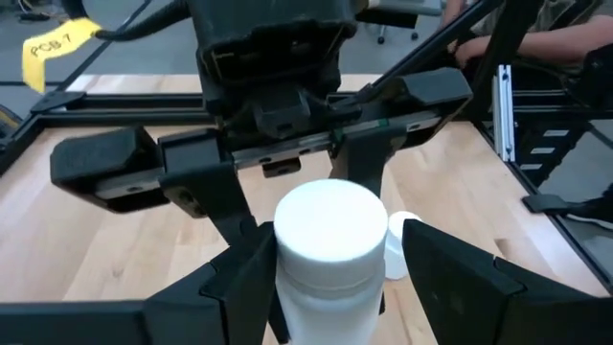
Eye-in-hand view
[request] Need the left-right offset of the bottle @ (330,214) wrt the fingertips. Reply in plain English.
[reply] Relative to the jaws, the side-to-side position of the bottle @ (330,214) is 0.003m left.
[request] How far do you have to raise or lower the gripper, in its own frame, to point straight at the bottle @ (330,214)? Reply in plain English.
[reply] Relative to where the jaws point in the wrist view, the bottle @ (330,214) is 0.011m up.
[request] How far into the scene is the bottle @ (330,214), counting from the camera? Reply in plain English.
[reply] Seen from the camera, the bottle @ (330,214) lies at a depth of 0.098m.
